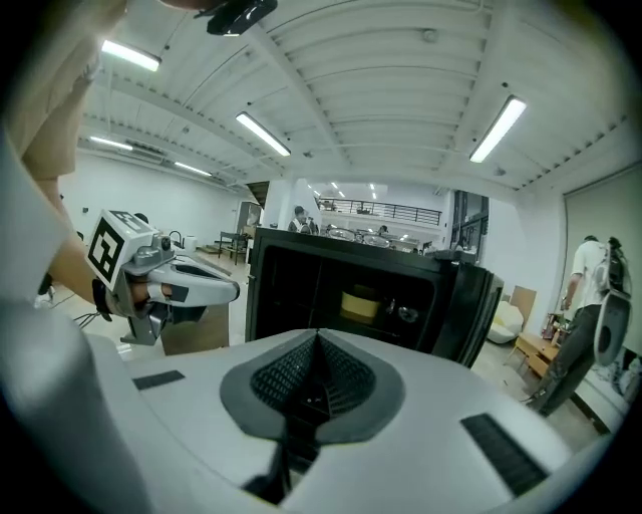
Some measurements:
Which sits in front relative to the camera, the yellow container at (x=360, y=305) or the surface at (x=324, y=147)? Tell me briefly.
Pretty sure it's the yellow container at (x=360, y=305).
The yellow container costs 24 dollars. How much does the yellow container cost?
24 dollars
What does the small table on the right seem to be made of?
It seems to be made of wood.
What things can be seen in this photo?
In view are a hand-held gripper with a black and white marker, an open black box-like appliance, a yellow container, a person with a backpack, a small table, a white chair and ceiling lights.
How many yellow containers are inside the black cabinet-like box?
There is one yellow container inside it.
